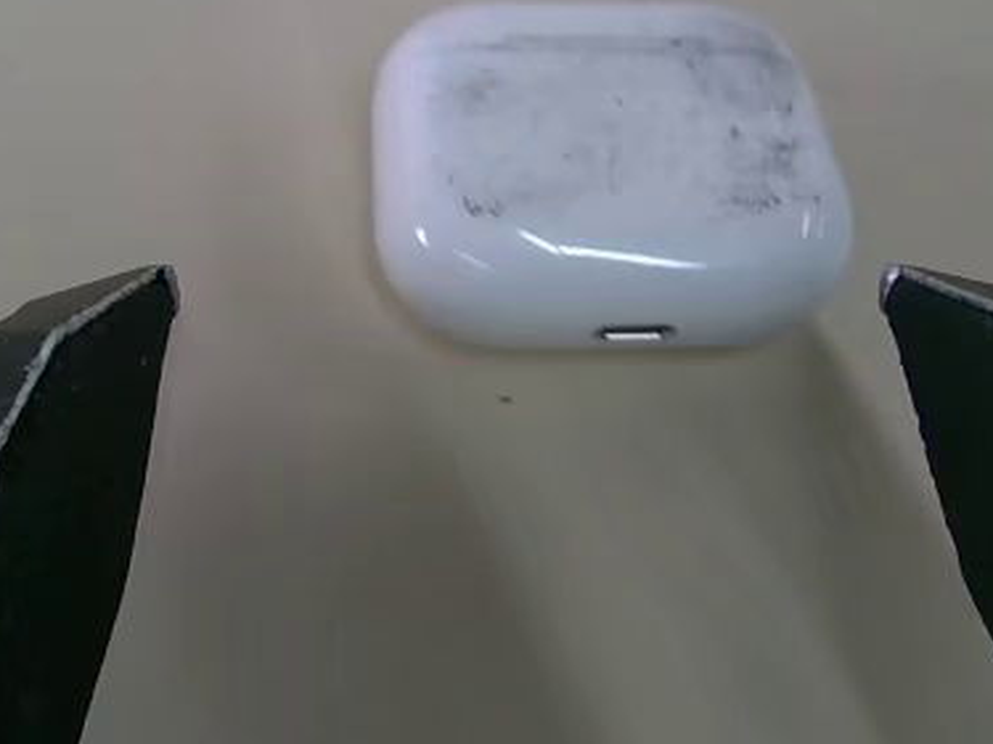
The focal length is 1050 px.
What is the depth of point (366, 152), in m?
0.121
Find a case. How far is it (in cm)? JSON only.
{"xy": [613, 176], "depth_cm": 11.0}
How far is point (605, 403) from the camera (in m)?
0.109
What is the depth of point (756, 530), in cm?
10.1
